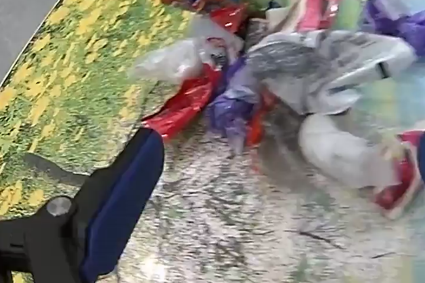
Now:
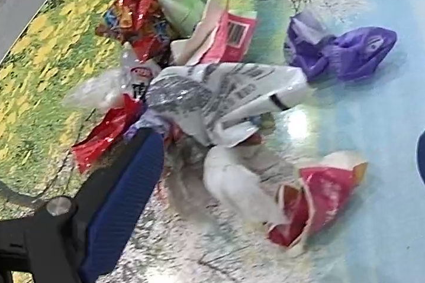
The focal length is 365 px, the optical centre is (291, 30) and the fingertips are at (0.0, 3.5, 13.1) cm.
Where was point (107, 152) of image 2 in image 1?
[192, 123]
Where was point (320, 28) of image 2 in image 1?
[400, 6]
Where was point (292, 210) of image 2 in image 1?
[400, 171]
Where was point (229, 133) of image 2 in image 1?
[337, 100]
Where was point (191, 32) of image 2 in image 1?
[271, 4]
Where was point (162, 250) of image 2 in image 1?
[258, 224]
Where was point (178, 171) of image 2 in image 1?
[279, 139]
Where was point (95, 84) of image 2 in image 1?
[167, 54]
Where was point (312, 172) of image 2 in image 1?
[411, 136]
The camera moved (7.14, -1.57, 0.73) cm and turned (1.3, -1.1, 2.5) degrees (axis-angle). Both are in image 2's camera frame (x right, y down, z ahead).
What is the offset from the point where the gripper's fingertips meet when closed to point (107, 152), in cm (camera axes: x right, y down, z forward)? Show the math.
Same point in image 1: (192, 123)
Lens distortion: too large to triangulate
Estimated depth ≈ 23.4 cm
Right of the camera ≈ -13.6 cm
Down from the camera ≈ 9.0 cm
From the fingertips = (right, down, depth) - fingertips = (-13.6, 9.0, 23.4) - (0.0, 3.5, 13.1) = (-13.6, 5.5, 10.3) cm
Between the fingers? no
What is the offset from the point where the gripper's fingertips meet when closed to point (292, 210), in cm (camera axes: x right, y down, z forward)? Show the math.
Same point in image 1: (400, 171)
Lens distortion: too large to triangulate
Estimated depth ≈ 19.0 cm
Right of the camera ≈ 0.1 cm
Down from the camera ≈ 10.2 cm
From the fingertips = (right, down, depth) - fingertips = (0.1, 10.2, 19.0) - (0.0, 3.5, 13.1) = (0.1, 6.7, 5.9) cm
Between the fingers? no
